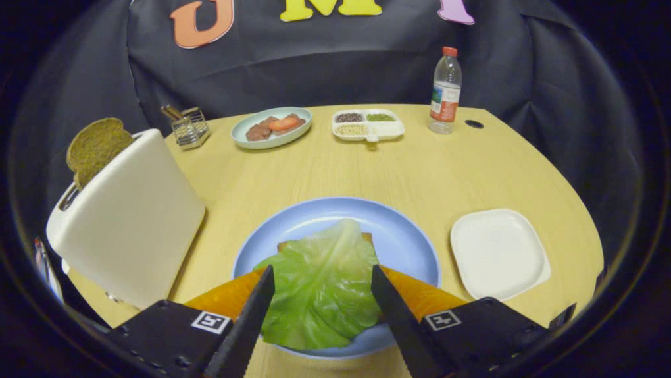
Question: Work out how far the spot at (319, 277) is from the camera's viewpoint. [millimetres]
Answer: about 179 mm

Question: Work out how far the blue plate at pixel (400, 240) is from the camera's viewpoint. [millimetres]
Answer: about 222 mm

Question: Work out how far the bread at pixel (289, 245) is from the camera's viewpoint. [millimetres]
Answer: about 212 mm

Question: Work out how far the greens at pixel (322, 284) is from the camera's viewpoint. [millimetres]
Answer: about 173 mm

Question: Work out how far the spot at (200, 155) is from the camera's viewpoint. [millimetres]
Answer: about 436 mm

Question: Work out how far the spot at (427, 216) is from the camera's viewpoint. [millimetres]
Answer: about 261 mm

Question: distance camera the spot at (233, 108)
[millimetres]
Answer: about 702 mm

